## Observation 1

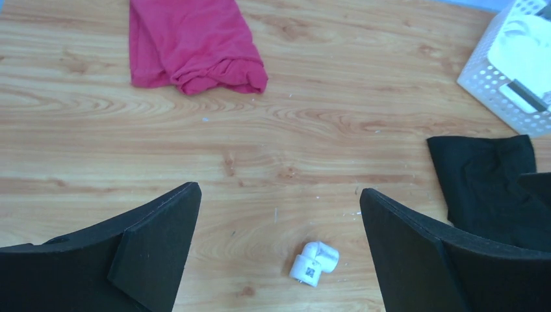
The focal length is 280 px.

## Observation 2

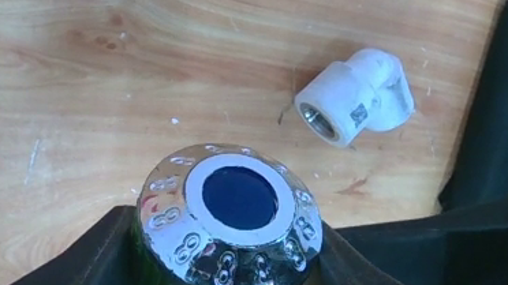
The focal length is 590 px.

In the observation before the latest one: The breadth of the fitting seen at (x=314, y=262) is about 1.9 inches.
